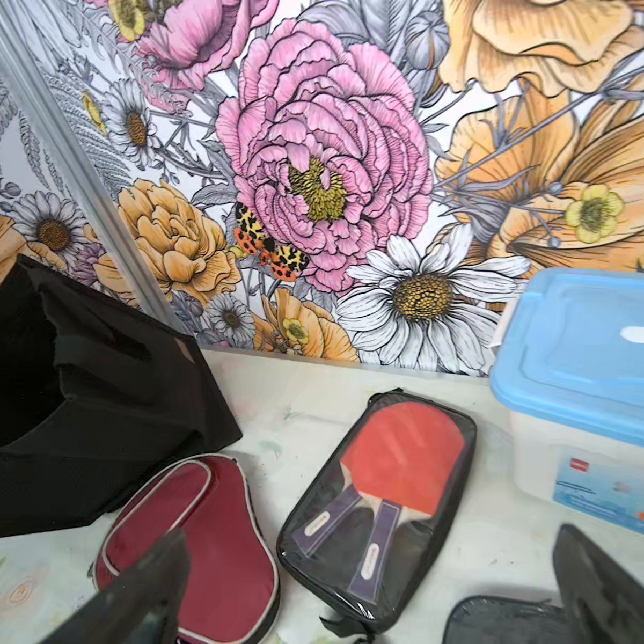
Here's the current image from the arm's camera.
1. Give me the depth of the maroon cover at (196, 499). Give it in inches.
18.4 inches.
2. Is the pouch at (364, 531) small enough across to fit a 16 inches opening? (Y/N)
Y.
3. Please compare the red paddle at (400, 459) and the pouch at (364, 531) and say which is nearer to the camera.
The pouch.
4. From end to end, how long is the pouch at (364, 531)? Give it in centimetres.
27.4 centimetres.
